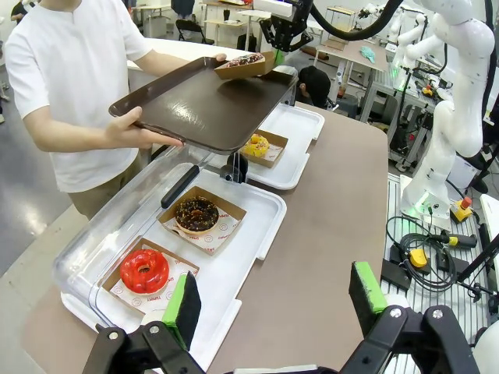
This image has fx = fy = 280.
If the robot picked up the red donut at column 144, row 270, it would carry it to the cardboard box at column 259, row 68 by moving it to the right in the frame.
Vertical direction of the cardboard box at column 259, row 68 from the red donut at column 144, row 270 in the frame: up
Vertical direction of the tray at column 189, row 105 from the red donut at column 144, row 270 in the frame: up
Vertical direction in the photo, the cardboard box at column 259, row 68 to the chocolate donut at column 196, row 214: down.
